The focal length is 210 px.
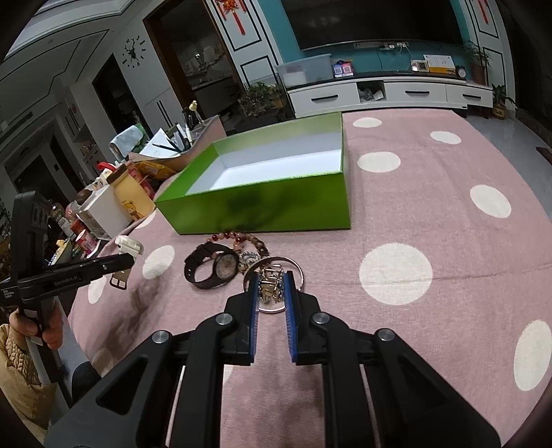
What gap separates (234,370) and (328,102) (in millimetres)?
1912

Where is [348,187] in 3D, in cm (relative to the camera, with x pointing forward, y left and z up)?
(22.0, -8.2, 4.0)

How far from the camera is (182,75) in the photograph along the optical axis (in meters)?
2.119

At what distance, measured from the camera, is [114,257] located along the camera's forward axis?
18.9 centimetres

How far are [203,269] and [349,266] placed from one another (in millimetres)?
178

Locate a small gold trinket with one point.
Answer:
(271, 288)

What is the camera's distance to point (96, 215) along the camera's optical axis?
0.387 m

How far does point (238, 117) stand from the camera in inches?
125.09

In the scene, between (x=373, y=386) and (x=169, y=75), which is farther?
(x=169, y=75)

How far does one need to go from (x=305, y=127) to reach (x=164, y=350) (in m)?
0.379

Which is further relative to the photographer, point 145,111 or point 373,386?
point 145,111

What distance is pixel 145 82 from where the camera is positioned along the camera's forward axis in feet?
6.651

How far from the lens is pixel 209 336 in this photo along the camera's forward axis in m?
0.063

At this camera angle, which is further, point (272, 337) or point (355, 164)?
point (355, 164)

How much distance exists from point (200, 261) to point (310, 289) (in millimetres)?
150

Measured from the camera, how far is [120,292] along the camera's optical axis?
0.283m

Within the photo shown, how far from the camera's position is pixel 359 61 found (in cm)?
143.1

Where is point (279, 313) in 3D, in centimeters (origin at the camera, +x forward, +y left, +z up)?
(18.4, -0.6, -8.3)
